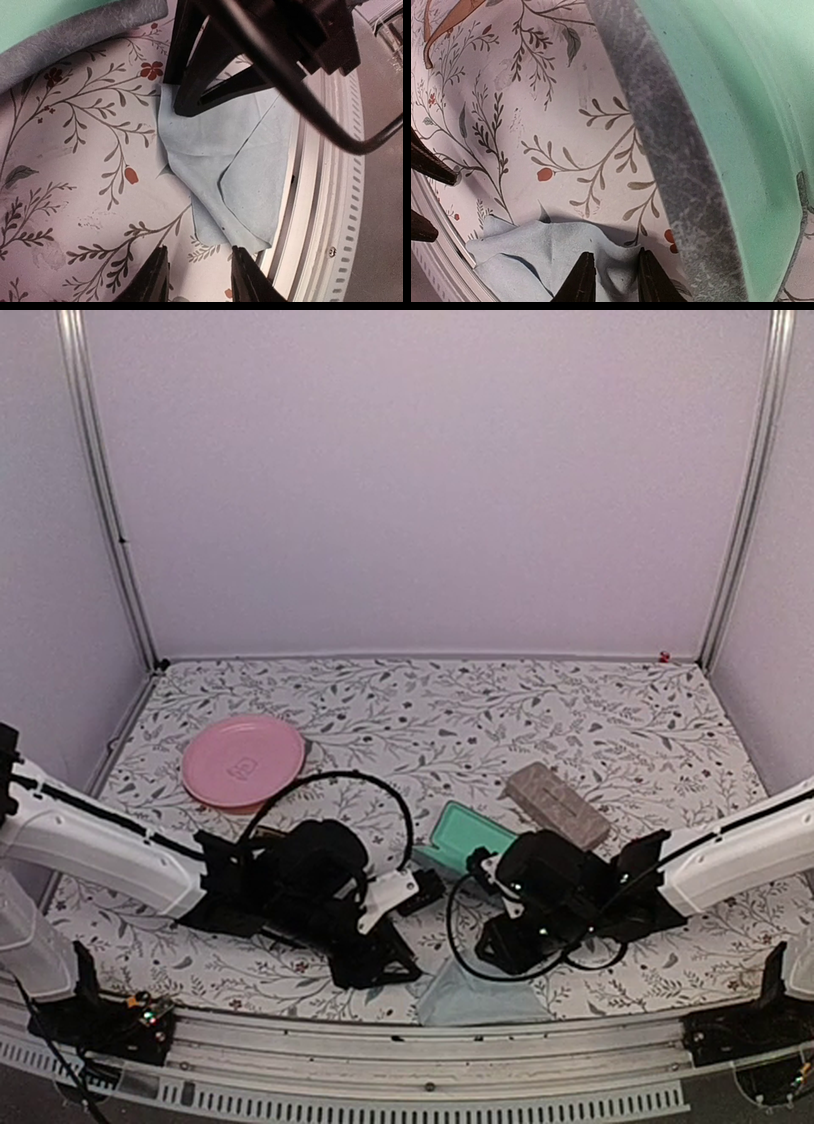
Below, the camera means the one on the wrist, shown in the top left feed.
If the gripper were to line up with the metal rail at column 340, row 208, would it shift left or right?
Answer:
Right.
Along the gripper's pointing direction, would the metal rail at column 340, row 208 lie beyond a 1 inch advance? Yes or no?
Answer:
Yes.
